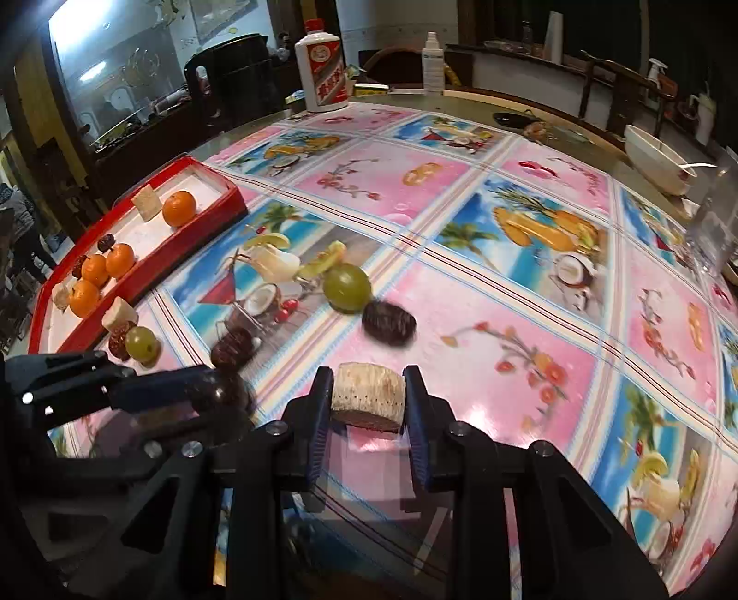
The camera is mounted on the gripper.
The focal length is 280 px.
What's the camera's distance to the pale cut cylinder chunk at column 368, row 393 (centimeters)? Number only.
9.8
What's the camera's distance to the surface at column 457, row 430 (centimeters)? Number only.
7.5
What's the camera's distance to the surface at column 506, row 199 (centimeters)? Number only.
20.8
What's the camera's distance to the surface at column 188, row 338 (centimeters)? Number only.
15.6
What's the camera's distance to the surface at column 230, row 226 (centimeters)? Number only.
22.0
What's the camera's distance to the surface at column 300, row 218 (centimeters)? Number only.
21.4
